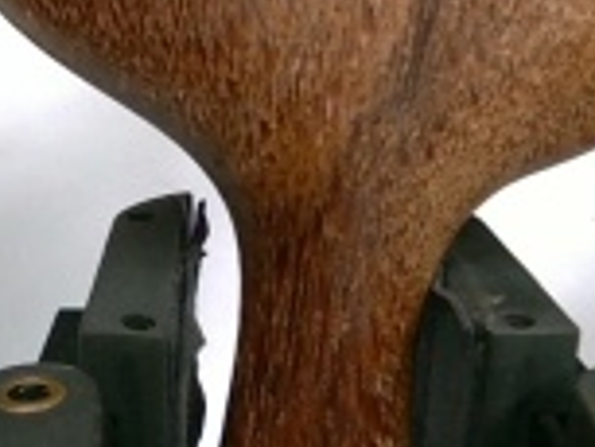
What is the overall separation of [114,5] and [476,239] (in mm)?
47

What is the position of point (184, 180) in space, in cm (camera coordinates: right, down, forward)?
(-3.7, -1.4, 27.2)

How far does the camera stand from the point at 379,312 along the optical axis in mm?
83

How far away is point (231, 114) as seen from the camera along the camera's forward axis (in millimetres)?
81

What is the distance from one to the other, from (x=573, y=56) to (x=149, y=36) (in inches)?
1.60

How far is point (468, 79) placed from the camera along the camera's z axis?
8.3cm

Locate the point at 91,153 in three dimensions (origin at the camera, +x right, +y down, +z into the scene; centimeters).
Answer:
(-6.7, -2.2, 27.0)

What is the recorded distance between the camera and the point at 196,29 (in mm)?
79

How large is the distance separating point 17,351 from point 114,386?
0.145m

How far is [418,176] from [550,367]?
2.2 centimetres

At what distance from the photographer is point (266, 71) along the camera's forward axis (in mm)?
80

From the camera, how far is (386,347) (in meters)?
0.083

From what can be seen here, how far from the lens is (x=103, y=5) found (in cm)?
7.9

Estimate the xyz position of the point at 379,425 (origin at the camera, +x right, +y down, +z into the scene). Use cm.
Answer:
(0.8, 2.0, 8.2)

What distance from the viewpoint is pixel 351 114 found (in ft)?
0.266

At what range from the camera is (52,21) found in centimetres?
8.0

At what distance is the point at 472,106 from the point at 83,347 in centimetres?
4.4
